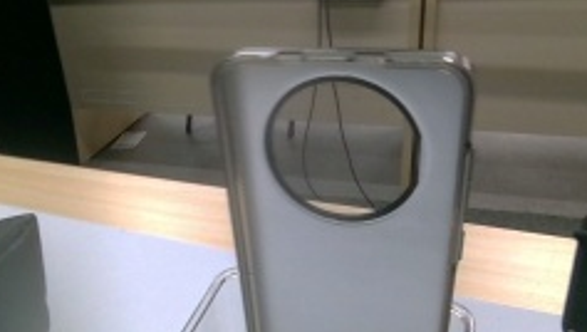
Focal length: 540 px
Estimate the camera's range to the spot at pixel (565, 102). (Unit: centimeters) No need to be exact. The spot at pixel (565, 102) sits about 134 cm away.
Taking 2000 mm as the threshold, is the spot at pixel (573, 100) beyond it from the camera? No.
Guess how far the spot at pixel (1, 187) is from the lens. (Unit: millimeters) Its depth is about 490 mm.
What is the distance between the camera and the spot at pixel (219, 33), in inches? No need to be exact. That's 59 in.
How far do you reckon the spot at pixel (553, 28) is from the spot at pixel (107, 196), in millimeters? Straight line: 1145 mm.
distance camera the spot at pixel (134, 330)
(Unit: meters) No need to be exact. Depth: 0.29 m.
